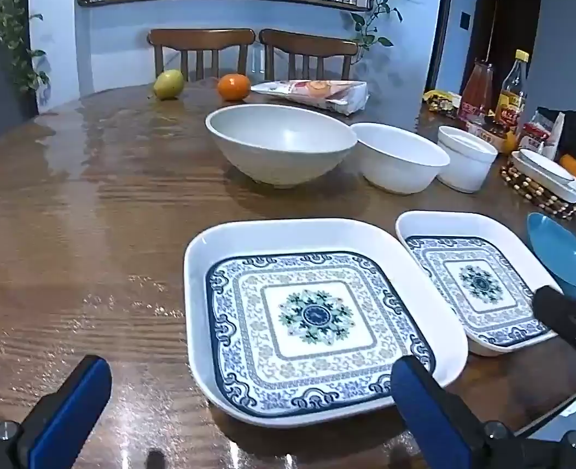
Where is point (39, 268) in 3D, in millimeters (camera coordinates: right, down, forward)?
(-176, 21, 189)

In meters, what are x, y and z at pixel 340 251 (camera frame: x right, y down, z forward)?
(0.038, 0.012, 0.240)

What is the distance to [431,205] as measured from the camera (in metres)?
0.335

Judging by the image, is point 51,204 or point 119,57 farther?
point 119,57

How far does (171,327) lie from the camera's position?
0.559ft

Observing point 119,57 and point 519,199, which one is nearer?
point 519,199

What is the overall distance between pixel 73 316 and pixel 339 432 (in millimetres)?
159

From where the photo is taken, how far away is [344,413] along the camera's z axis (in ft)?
0.390

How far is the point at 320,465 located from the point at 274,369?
0.170 ft

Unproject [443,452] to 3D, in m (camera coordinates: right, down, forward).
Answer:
(0.043, 0.055, 0.068)

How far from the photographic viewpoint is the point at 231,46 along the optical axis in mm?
1315

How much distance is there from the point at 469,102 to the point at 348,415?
0.753m

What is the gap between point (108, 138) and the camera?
396mm

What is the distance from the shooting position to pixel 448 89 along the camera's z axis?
124.88 inches

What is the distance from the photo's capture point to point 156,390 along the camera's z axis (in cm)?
13.8

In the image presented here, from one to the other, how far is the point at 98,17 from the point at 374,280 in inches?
65.89

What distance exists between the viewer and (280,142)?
356 millimetres

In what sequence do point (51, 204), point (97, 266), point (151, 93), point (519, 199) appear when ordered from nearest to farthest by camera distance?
1. point (97, 266)
2. point (51, 204)
3. point (519, 199)
4. point (151, 93)

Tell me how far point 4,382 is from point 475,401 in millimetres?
261

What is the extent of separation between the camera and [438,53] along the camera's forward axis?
292.7cm

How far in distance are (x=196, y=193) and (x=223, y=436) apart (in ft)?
0.708

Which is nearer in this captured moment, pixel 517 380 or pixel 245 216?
pixel 517 380

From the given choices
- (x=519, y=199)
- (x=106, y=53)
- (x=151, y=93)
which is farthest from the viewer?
(x=106, y=53)
